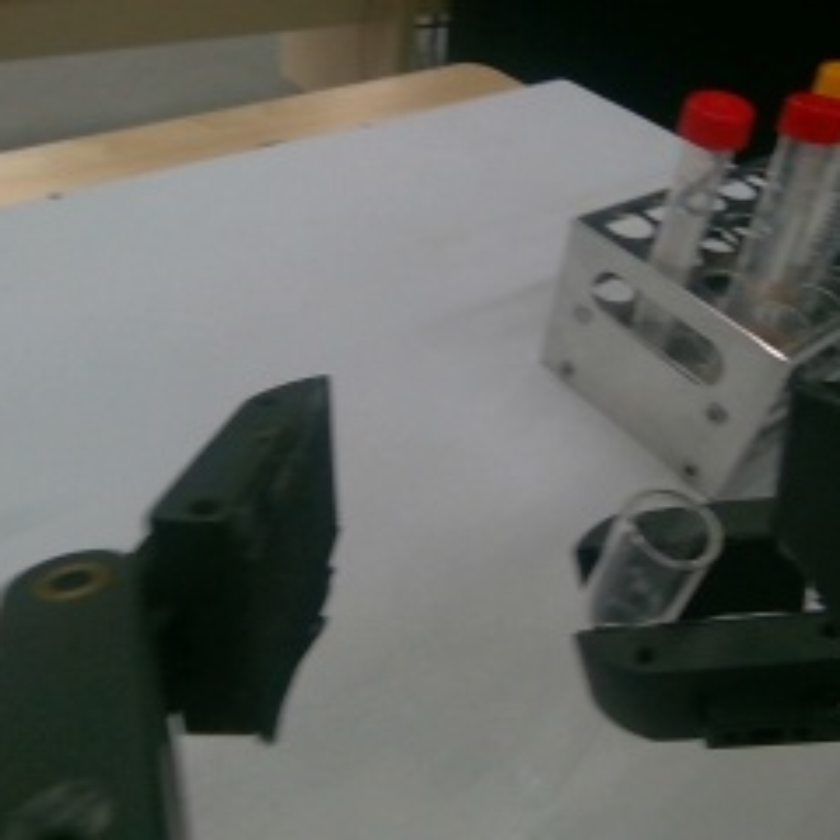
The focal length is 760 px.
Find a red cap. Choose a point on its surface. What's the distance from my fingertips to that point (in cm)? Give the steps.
Where the fingertips would meet: pixel (546, 433), depth ≈ 11.2 cm
Red cap: pixel (719, 113), depth ≈ 23.9 cm
Forward = object depth − fingertip depth = 23.9 − 11.2 = 12.7 cm
Right of the fingertips ≈ 6.6 cm
Down from the fingertips ≈ -9.9 cm
Total distance = √(forward² + right² + down²) = √(12.7² + 6.6² + (-9.9)²) = 17.4 cm
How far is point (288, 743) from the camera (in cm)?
21.2
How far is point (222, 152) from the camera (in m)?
0.489
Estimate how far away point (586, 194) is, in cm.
47.3
